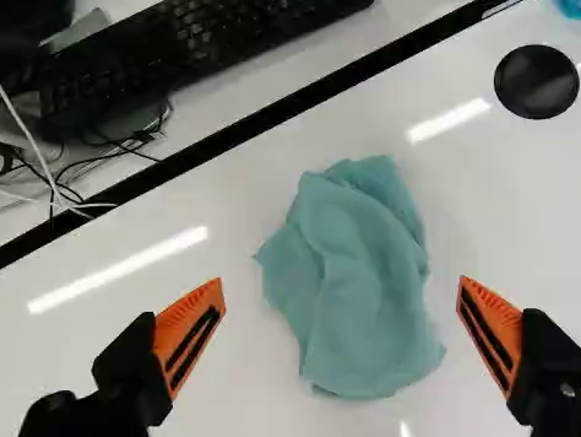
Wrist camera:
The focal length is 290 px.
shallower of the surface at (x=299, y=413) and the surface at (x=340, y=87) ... surface at (x=299, y=413)
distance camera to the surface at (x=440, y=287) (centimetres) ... 29.1
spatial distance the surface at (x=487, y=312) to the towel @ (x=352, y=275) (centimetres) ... 14.2
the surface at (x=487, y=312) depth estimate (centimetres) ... 13.0
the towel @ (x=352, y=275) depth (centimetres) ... 26.7
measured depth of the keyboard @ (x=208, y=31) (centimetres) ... 37.2
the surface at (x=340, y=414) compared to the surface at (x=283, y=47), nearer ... surface at (x=340, y=414)
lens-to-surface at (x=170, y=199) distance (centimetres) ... 39.3
